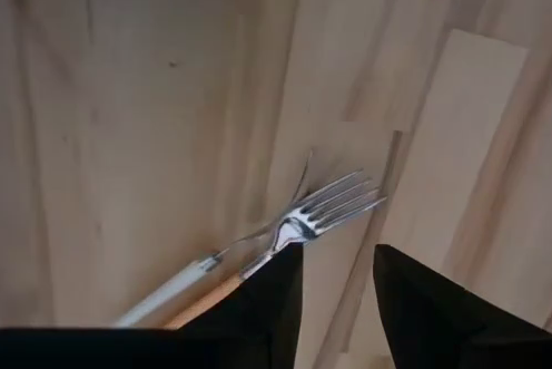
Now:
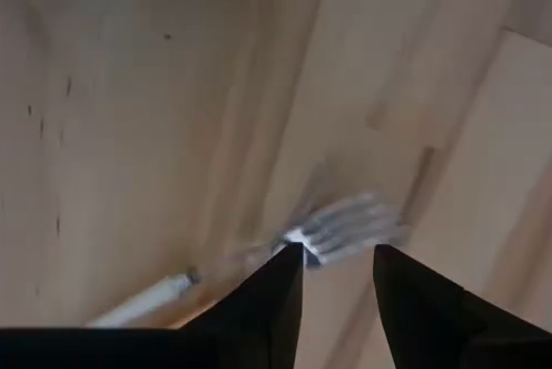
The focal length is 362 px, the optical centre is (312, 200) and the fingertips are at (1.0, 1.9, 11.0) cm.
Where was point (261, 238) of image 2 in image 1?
[268, 220]
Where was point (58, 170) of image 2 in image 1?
[93, 183]
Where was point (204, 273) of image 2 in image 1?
[224, 253]
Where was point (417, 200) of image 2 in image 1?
[392, 174]
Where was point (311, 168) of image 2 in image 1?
[302, 159]
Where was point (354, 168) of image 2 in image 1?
[337, 155]
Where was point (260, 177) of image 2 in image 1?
[261, 171]
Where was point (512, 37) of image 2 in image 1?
[455, 33]
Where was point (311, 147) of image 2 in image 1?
[300, 142]
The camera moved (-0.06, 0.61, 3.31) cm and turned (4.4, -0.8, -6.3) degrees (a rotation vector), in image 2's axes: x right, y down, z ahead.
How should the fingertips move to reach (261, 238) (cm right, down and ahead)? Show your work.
In image 1: (268, 220)
Lens distortion: small
Corrected for the turn = (268, 220) rotated by (-4.4, 0.8, 6.3) degrees = (269, 243)
Disparity in x = 269 - 261 = 8 px, too small to triangulate
Depth ~ 16.3 cm
Right of the camera = (x - centre x) * depth / focal length = (261 - 312) * 16.3 / 362 = -2.3 cm
Down from the camera = (y - centre y) * depth / focal length = (238 - 200) * 16.3 / 362 = 1.7 cm
Offset = (right, down, depth) - fingertips = (-2.3, 1.7, 16.3) - (1.0, 1.9, 11.0) = (-3.3, -0.2, 5.3) cm
Between the fingers? no
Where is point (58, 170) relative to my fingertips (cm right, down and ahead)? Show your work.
In image 1: (93, 183)
Lens distortion: small
Corrected for the turn = (93, 183) rotated by (-4.4, 0.8, 6.3) degrees = (102, 187)
Disparity in x = 102 - 58 = 44 px
Pixels from centre = 102 - 312 = -210 px
Depth = (focal length * move right - pixels from centre * move ahead) / disparity = (362 * (-0.06) - (-210) * 3.31) / 44 = (-21.72 - (-695.1)) / 44 = 673.38 / 44 = 15.3 cm
Right of the camera ~ -10.9 cm
Down from the camera ~ -1.3 cm
Offset = (right, down, depth) - fingertips = (-10.9, -1.3, 15.3) - (1.0, 1.9, 11.0) = (-11.9, -3.2, 4.3) cm
Between the fingers? no
